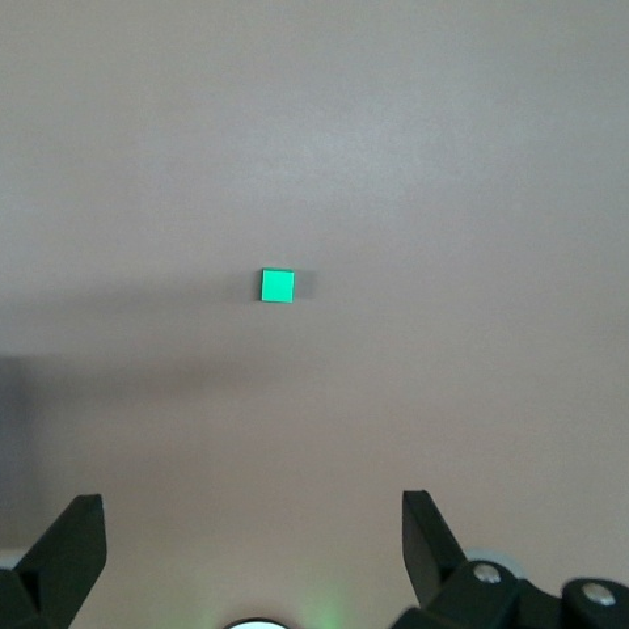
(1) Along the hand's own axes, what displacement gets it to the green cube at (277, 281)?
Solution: 0.3 centimetres right / 5.2 centimetres up / 42.2 centimetres forward
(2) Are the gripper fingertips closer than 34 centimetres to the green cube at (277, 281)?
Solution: no
